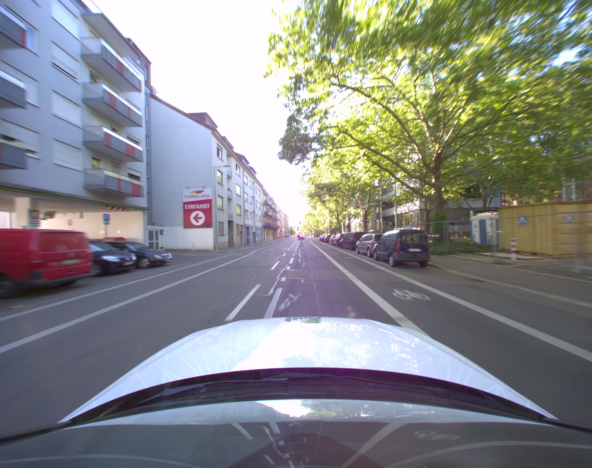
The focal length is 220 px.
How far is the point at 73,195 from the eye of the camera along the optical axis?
44.6ft

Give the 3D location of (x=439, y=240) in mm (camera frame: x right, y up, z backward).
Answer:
(9542, -526, -15185)

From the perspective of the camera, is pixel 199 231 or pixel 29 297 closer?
pixel 29 297

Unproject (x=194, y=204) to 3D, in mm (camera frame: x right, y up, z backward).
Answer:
(-10807, 2873, -22627)

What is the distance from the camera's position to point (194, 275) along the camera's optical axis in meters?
8.74

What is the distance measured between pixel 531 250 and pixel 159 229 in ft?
91.6

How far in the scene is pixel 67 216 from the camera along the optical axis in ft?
64.9

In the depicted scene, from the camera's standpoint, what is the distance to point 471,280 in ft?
23.8

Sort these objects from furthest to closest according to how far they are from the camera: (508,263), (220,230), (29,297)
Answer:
1. (220,230)
2. (508,263)
3. (29,297)

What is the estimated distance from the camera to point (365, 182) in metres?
21.7

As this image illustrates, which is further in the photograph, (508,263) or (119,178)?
(119,178)

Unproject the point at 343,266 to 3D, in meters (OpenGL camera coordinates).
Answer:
(2.04, -1.54, -10.34)

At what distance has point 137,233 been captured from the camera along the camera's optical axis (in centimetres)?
1975

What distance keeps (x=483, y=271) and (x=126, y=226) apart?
82.8 feet

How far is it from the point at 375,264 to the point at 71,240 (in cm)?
1178

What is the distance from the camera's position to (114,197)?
16835mm

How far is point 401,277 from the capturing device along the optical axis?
7.63 metres

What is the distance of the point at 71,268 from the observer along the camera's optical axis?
23.0ft

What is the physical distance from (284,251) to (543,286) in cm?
1635

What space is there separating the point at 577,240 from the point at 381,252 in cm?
835

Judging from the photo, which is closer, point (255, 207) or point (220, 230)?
point (220, 230)

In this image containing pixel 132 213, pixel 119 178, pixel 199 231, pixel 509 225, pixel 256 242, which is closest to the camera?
pixel 509 225

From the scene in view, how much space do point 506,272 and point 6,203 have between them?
27.1 m
